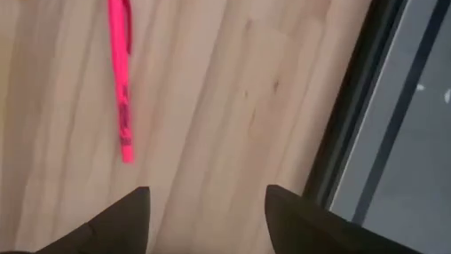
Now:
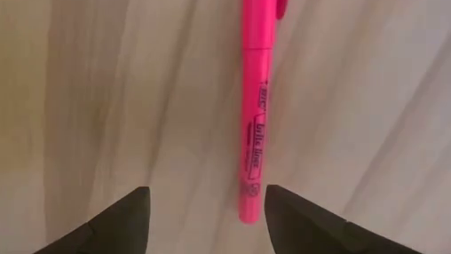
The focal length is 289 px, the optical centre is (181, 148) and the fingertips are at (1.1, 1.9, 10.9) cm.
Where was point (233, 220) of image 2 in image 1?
[120, 162]
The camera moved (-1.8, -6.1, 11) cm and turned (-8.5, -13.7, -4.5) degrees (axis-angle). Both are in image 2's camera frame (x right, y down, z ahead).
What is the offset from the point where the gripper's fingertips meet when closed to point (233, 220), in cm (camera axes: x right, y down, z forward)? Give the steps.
Same point in image 1: (120, 162)
Lens distortion: small
Corrected for the turn = (120, 162) rotated by (8.5, 13.7, 4.5) degrees = (191, 117)
Parallax in y = 117 - 220 = -103 px
Pixels from centre = 117 - 148 = -31 px
Depth = (focal length * move down - pixels from centre * move ahead) / parallax = (289 * (-6.1) - (-31) * 11) / (-103) = (-1762.9 - (-341)) / (-103) = -1421.9 / (-103) = 13.8 cm
Right of the camera = (x - centre x) * depth / focal length = (233 - 181) * 13.8 / 289 = 2.5 cm
Down from the camera = (y - centre y) * depth / focal length = (220 - 148) * 13.8 / 289 = 3.4 cm
From the fingertips = (right, down, depth) - fingertips = (2.5, 3.4, 13.8) - (1.1, 1.9, 10.9) = (1.4, 1.5, 2.9) cm
Between the fingers? no
